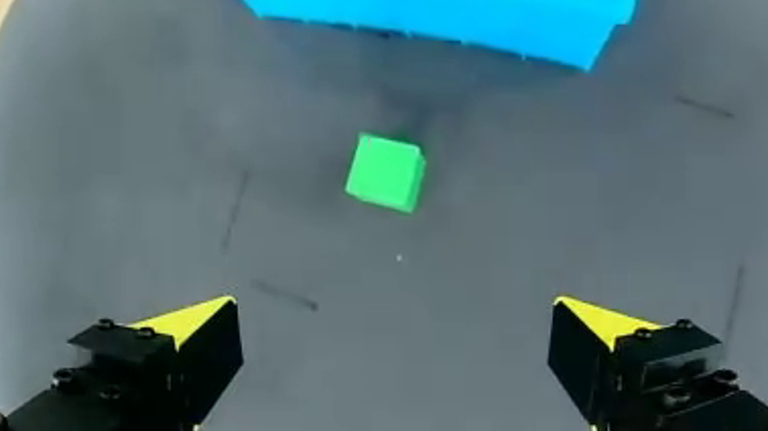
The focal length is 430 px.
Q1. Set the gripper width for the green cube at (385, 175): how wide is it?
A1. 3.5cm.

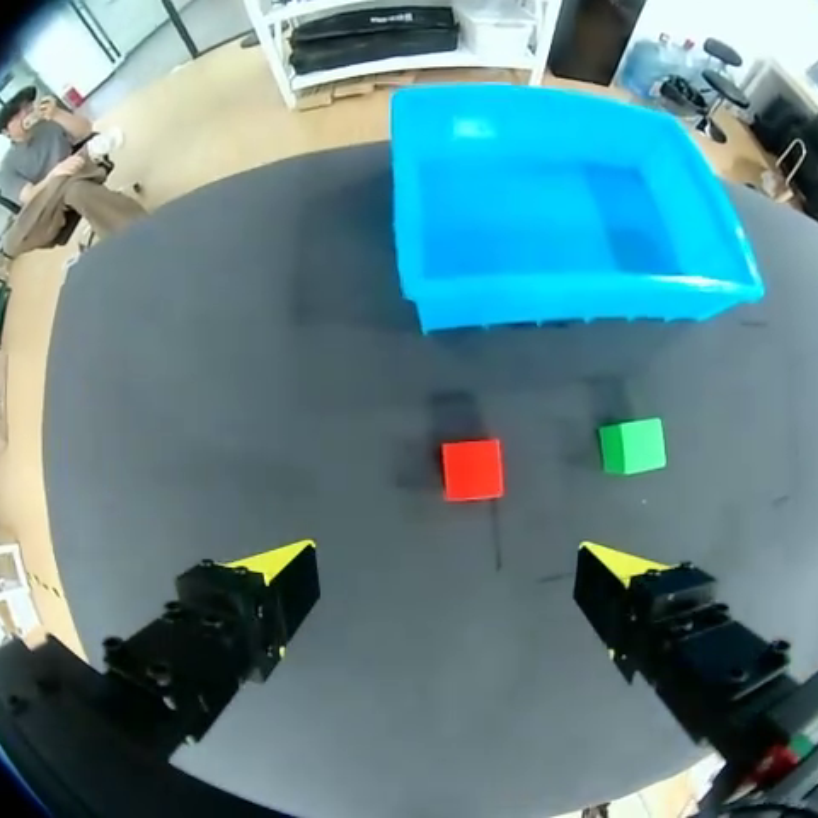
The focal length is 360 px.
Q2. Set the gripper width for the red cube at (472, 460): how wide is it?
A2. 3.0cm.

